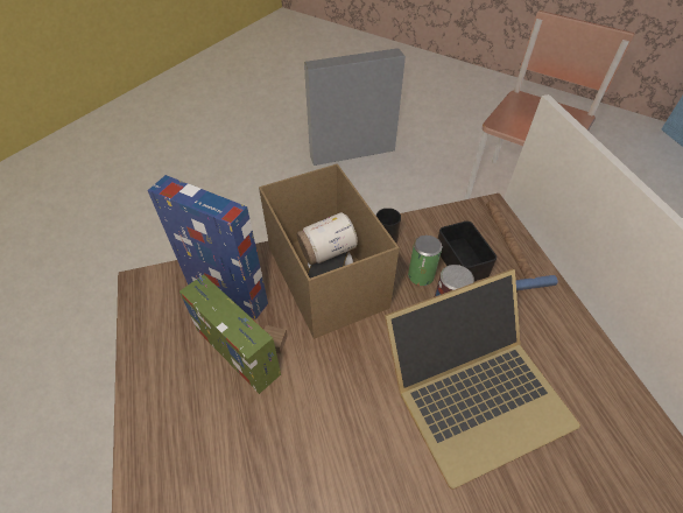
- Straight-line distance, pixel (459, 188) to the bin at (466, 248)? (in centimeters) Leave out the unit.
= 148.7
- the box at (211, 240) or pixel (537, 272) nearer to camera
= box at (211, 240)
- Camera distance of the hammer at (519, 255)? (in centimeters) Leave out the unit.
= 117.7
- depth from camera for the bin at (466, 248)
(in centimeters) Leave out the unit.
= 122.0
- Can you tell how far pixel (27, 289) is from the camera? (in centimeters) Leave out the unit.
= 215.3
